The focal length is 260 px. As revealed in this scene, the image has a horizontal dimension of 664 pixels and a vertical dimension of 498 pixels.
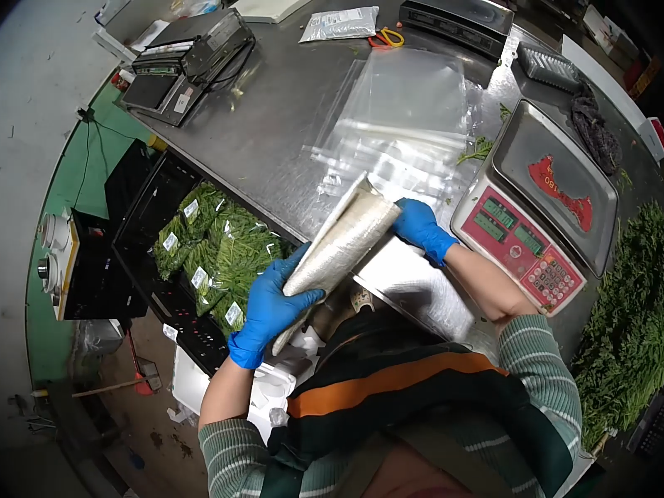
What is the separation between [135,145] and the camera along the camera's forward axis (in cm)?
111.3

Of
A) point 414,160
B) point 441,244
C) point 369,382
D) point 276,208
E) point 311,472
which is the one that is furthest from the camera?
point 276,208

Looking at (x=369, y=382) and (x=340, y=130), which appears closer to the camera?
(x=369, y=382)

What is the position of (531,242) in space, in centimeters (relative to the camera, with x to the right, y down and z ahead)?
(37.2, -1.4, 36.5)

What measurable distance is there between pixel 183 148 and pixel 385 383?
0.790 m

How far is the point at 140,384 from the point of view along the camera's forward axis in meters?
1.387

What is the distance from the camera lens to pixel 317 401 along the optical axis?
237 millimetres

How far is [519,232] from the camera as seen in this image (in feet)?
1.226

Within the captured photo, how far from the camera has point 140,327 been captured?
62.11 inches

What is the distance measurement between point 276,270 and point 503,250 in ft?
1.330

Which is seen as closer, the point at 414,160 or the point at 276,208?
the point at 414,160

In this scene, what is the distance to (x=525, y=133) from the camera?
35.5 centimetres

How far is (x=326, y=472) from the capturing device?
152 millimetres

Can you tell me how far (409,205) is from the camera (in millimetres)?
424

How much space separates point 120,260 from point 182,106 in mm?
535

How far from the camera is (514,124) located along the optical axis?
0.354 m

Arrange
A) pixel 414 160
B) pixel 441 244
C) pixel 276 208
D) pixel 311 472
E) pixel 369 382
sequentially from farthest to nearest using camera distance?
pixel 276 208 → pixel 414 160 → pixel 441 244 → pixel 369 382 → pixel 311 472

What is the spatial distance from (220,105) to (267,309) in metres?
0.662

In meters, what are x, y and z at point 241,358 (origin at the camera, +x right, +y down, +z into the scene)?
(-0.119, 0.145, 0.299)

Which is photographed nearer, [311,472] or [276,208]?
[311,472]

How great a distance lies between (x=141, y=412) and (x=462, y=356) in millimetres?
2454

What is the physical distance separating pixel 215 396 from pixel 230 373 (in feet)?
0.154

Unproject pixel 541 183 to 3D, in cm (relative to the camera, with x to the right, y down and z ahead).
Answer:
(38.7, -12.1, 33.8)
